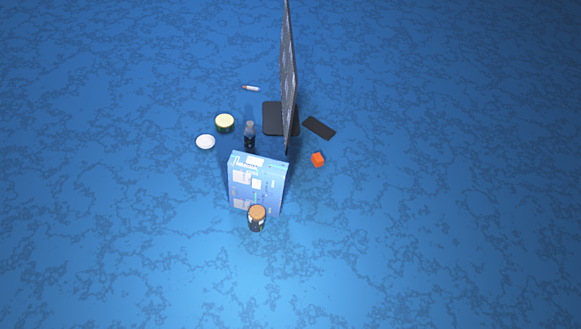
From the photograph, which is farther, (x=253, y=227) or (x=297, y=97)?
(x=297, y=97)

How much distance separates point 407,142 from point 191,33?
4.286 feet

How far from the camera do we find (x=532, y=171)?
1689 millimetres

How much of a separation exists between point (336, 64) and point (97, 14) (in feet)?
4.48

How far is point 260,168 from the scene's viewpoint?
1.20 metres

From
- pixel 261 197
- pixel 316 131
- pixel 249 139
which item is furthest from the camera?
pixel 316 131

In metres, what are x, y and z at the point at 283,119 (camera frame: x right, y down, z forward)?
(-0.030, -0.189, 1.551)

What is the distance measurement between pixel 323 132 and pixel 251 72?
1.748 ft

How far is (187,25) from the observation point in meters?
2.10

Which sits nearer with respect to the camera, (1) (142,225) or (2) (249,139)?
(1) (142,225)

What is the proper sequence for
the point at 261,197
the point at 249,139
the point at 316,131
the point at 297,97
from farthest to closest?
the point at 297,97
the point at 316,131
the point at 249,139
the point at 261,197

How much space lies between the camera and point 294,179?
59.95 inches

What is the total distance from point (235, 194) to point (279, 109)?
22.56 inches

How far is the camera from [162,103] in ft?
5.59

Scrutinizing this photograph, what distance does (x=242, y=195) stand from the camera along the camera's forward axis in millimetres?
1335

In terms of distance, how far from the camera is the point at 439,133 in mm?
1776

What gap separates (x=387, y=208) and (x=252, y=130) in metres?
0.63

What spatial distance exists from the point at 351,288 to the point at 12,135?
4.828ft

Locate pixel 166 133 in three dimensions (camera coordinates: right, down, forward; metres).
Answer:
(-0.536, -0.135, 1.601)

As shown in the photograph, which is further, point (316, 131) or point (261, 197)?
point (316, 131)

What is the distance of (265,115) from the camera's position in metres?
1.72

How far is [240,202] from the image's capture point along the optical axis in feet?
4.51

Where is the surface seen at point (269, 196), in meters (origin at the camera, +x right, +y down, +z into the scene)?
(-0.074, 0.112, 1.299)
